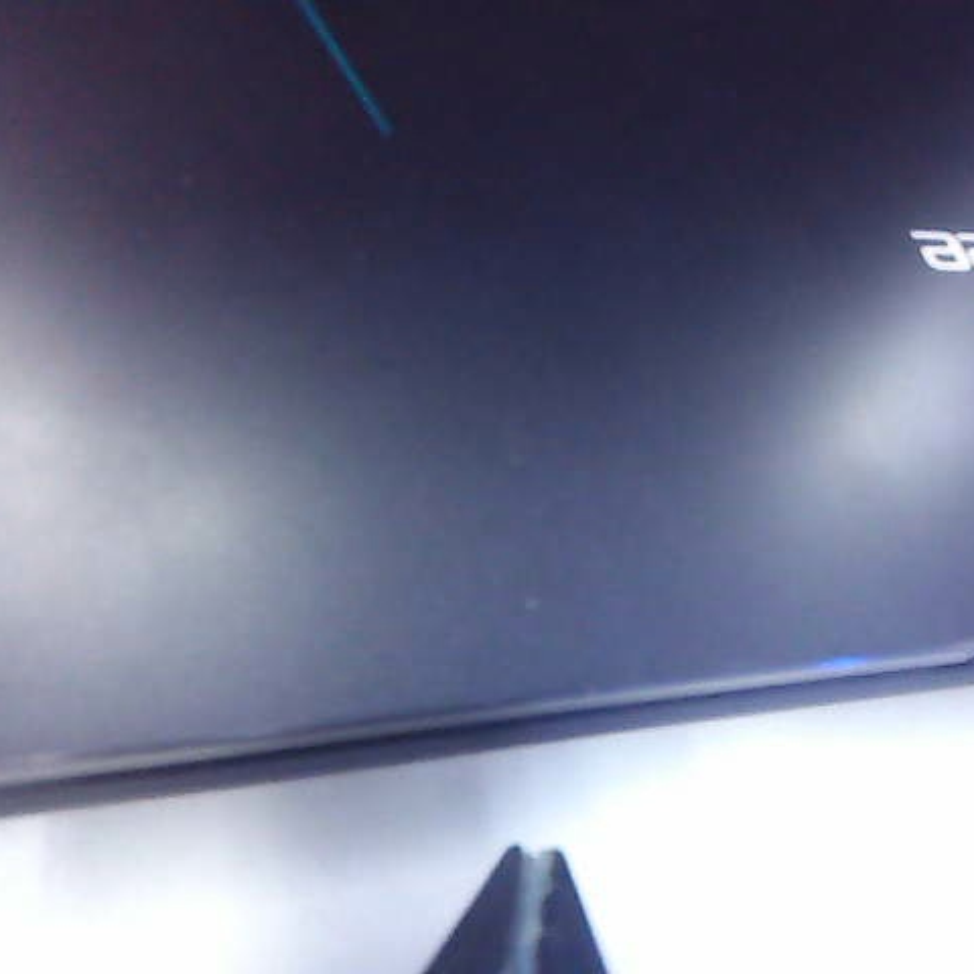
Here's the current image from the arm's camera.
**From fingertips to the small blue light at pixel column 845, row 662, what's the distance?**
About 4.2 cm from the small blue light at pixel column 845, row 662.

